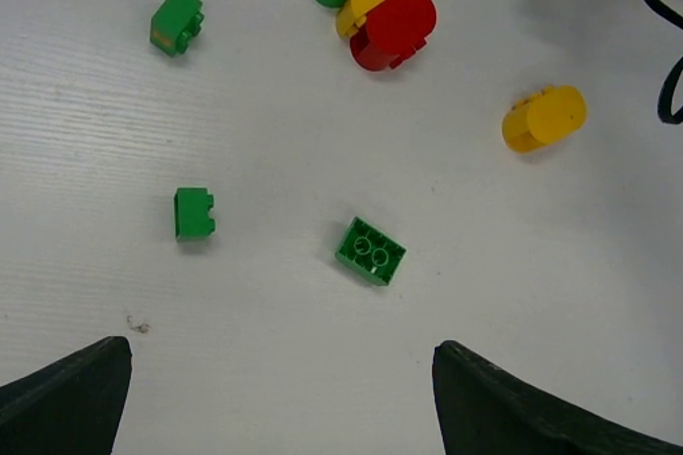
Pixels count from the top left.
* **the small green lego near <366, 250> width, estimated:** 4.5 centimetres.
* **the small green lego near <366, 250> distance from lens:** 38.3 centimetres.
